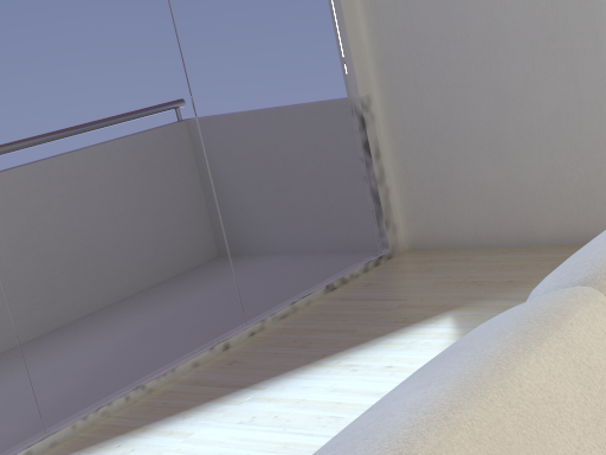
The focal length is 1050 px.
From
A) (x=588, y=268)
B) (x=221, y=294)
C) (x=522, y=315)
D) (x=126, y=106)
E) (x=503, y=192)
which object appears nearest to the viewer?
(x=522, y=315)

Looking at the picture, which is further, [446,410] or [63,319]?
[63,319]

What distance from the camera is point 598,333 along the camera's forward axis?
3.31ft

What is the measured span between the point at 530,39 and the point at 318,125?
99cm

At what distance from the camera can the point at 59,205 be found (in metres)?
3.59

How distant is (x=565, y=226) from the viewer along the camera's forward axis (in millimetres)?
4516

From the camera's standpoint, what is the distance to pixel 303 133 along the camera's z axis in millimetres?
4576

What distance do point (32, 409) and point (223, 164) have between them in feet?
4.02

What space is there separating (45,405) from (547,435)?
113 inches

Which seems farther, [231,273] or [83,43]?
[231,273]

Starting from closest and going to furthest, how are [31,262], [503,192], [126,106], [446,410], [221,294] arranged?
[446,410], [31,262], [126,106], [221,294], [503,192]

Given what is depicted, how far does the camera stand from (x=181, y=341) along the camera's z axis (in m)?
3.98

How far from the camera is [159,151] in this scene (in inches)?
155

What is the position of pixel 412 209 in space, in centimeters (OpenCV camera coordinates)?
(52, -9, 500)

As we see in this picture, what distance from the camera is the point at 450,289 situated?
13.9 ft

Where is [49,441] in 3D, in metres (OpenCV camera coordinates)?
(-0.81, 0.69, 3.48)

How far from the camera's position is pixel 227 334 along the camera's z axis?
4172 mm

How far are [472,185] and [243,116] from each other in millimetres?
1141

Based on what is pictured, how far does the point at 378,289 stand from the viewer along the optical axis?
14.7 ft

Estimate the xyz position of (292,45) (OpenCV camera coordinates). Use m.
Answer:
(-0.04, -0.78, 4.54)

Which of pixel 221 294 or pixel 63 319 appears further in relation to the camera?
pixel 221 294

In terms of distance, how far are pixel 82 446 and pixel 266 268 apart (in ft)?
3.95

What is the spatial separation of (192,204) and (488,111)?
1.41 metres
